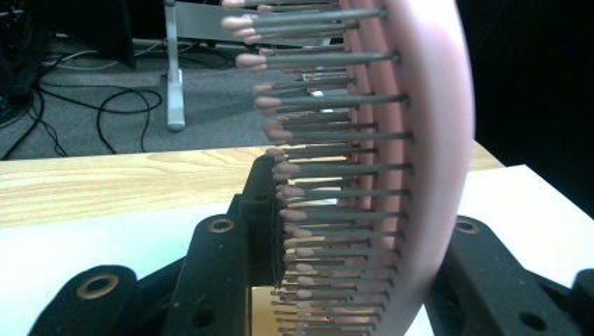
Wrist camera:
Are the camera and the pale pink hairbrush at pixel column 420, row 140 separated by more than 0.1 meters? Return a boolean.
False

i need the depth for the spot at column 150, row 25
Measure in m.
Approximately 1.66 meters.

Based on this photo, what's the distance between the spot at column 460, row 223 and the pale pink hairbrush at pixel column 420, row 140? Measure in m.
Approximately 0.04 meters.

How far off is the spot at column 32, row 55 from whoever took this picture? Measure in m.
Approximately 1.28 meters.

